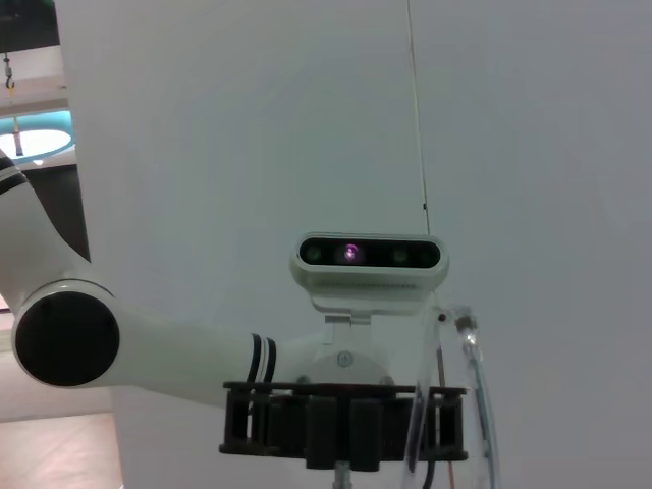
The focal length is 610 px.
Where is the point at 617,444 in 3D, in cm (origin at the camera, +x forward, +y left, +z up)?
(69.9, -32.0, -22.3)

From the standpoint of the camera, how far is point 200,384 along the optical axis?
397mm

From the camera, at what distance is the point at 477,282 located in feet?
2.294

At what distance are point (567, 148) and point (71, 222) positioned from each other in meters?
3.742

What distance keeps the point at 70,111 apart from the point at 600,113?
594 mm

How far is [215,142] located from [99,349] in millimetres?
392

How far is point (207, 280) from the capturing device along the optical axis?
716 mm

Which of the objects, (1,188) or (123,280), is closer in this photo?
(1,188)

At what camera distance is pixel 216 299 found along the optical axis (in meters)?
0.716

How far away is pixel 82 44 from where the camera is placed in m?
0.720

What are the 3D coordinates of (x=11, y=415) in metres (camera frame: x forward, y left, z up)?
(3.144, 1.622, -0.855)

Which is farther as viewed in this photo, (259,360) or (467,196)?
(467,196)

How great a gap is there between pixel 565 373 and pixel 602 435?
8.1cm

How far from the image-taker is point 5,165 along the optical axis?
0.375 m

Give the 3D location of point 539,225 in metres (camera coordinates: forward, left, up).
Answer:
(0.690, -0.230, 0.023)

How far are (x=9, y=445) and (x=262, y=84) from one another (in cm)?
275.3

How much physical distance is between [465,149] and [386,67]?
0.417 ft

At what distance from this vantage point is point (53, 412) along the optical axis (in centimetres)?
313.2

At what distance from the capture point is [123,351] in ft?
1.219

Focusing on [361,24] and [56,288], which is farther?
[361,24]

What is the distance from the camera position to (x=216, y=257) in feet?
2.345
